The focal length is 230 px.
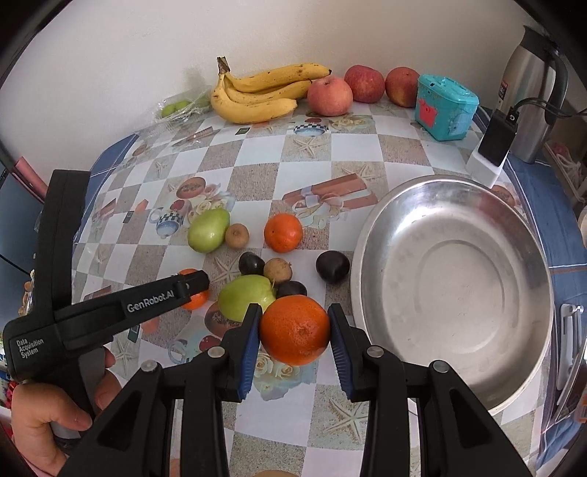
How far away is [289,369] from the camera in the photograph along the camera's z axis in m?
0.173

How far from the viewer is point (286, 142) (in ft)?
0.964

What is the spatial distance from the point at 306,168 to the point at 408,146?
14.9 cm

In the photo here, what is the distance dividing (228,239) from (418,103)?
1.104 ft

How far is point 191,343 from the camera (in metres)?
0.196

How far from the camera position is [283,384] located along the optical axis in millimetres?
167

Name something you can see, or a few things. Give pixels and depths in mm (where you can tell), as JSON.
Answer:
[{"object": "plugged-in charger", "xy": [495, 141]}, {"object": "teal box", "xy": [446, 106], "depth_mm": 199}, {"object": "steel kettle", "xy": [532, 92]}, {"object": "empty steel bowl", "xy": [367, 257], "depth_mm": 175}]

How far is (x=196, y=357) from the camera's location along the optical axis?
73 mm

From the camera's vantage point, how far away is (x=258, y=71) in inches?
14.08

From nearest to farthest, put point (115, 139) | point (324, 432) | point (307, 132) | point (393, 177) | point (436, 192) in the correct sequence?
point (324, 432)
point (436, 192)
point (393, 177)
point (307, 132)
point (115, 139)

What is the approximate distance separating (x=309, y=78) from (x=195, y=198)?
0.284 m

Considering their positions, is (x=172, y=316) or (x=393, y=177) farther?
(x=393, y=177)

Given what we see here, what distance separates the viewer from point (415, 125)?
0.276 meters

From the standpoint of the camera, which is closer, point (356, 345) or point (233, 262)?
point (356, 345)

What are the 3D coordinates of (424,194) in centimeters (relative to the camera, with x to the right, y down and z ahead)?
(13.4, -5.9, 19.6)

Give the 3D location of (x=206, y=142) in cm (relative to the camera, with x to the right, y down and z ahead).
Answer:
(-14.9, -19.2, 33.9)

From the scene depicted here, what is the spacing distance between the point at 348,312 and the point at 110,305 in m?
0.174

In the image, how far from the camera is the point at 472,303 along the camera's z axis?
0.529 feet
